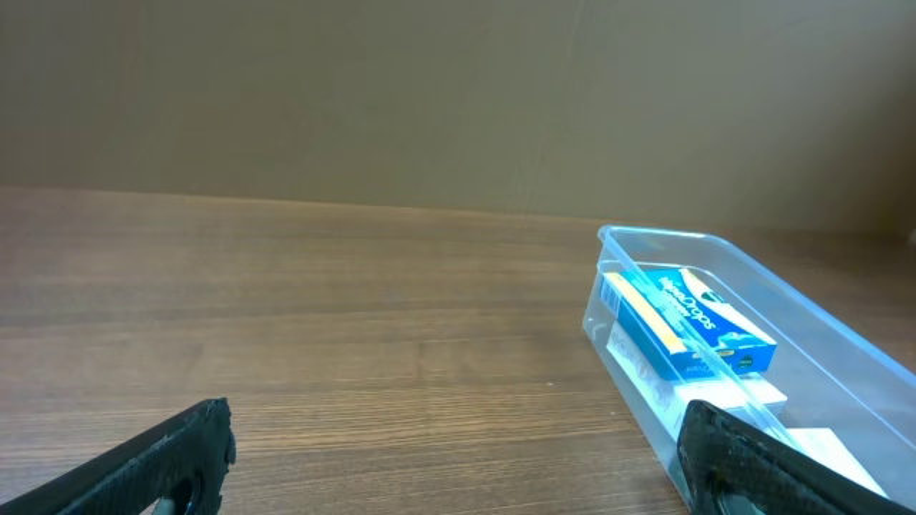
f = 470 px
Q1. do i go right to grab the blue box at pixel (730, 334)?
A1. yes

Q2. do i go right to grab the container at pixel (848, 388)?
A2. yes

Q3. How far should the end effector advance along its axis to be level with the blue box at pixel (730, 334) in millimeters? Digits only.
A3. 201

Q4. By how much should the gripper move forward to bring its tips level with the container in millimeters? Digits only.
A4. 173

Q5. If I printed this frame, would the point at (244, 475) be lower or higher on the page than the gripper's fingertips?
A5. lower

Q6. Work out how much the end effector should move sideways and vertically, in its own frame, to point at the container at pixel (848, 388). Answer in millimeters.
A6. right: 266 and down: 146

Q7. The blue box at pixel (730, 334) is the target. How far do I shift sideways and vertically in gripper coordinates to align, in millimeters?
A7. right: 194 and down: 121

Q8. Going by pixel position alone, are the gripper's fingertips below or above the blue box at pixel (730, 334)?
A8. below

